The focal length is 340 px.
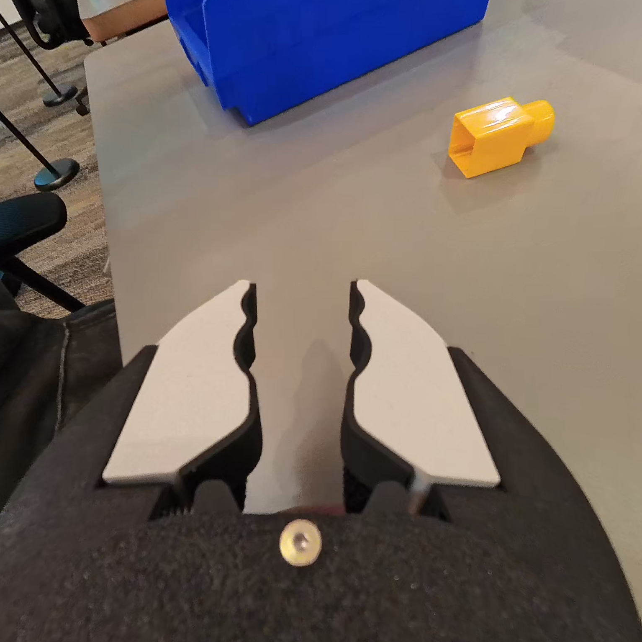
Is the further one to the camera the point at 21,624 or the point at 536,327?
the point at 536,327

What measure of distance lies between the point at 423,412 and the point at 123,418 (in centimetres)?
6.5

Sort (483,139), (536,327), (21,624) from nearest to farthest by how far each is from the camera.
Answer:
(21,624)
(536,327)
(483,139)

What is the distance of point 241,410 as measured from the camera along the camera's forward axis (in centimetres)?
7.4

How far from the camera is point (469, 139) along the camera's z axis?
239 mm

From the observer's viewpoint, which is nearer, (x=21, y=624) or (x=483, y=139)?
(x=21, y=624)

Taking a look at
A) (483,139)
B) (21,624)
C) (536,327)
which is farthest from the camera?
(483,139)

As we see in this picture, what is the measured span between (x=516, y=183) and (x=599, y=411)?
0.151m

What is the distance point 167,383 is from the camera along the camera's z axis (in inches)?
3.11

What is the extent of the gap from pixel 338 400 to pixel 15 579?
0.141m

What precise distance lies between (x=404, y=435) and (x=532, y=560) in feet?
0.086

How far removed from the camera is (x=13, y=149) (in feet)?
6.556

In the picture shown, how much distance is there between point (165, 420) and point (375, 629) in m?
0.051

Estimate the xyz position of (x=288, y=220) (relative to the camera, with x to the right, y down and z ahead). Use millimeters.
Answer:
(-25, -76, 249)

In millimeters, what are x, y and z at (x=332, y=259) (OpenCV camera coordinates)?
(7, -42, 224)

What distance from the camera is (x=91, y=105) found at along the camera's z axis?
1.338 feet

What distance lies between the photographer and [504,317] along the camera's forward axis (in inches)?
7.31

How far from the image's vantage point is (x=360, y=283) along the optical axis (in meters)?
0.123

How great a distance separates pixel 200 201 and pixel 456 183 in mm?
202

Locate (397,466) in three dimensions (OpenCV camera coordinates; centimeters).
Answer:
(1.5, 2.8, 6.7)

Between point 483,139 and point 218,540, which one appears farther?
point 483,139

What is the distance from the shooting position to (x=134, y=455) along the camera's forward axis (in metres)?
0.064

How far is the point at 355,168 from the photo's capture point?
0.265m
